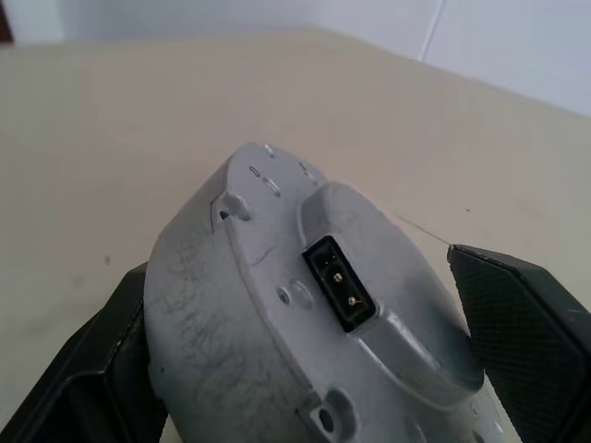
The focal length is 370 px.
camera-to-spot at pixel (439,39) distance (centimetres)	56
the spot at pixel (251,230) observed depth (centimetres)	7
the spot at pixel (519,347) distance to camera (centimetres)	7
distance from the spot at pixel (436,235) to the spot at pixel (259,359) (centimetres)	16
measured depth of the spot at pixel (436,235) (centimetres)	19
